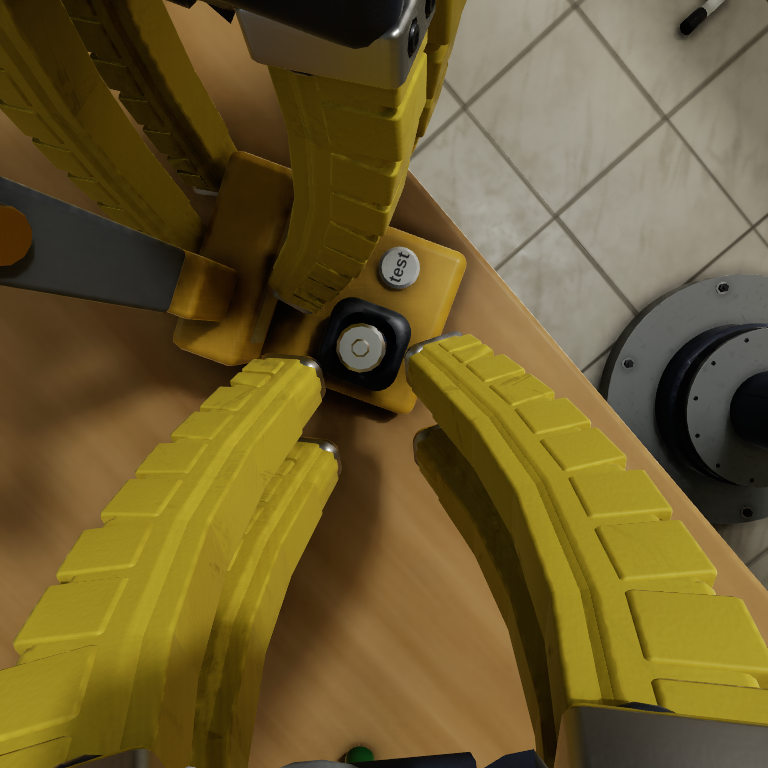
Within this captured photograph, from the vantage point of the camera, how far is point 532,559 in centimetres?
7.5

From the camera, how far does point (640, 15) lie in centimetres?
99.2

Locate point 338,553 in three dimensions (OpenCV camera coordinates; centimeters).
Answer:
(-2.1, 7.8, 22.2)

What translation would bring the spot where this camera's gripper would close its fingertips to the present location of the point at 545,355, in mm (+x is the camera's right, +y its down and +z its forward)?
(75, -22, 64)

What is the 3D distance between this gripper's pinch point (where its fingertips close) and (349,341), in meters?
0.025

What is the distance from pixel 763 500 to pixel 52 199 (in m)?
1.337

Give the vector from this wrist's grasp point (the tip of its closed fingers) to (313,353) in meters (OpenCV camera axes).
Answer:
(-0.024, -0.022, 0.046)

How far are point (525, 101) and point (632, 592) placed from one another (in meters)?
1.167

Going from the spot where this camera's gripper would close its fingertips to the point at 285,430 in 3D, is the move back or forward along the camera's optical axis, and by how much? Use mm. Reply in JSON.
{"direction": "back", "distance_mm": 29}

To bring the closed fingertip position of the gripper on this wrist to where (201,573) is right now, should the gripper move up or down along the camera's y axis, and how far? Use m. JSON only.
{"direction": "down", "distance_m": 0.022}

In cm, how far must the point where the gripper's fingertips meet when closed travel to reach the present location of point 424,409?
7.1

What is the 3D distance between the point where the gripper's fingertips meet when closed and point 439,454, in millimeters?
24

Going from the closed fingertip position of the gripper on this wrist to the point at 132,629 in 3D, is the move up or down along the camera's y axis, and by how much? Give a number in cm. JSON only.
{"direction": "down", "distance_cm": 2.5}

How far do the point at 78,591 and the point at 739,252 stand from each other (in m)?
1.302

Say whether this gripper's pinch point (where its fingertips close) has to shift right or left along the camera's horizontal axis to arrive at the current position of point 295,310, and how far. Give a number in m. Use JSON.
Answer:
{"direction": "left", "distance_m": 0.031}

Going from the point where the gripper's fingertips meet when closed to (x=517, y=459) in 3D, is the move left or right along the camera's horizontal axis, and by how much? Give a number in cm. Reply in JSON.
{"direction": "right", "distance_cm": 2.9}

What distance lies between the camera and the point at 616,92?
100.8cm

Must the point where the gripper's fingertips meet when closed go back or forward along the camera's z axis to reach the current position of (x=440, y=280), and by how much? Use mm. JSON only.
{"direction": "forward", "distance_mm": 42}

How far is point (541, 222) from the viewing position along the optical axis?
1.037 metres

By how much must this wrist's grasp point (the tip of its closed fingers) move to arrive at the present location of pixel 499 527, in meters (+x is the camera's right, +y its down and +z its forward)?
(0.032, 0.025, -0.032)
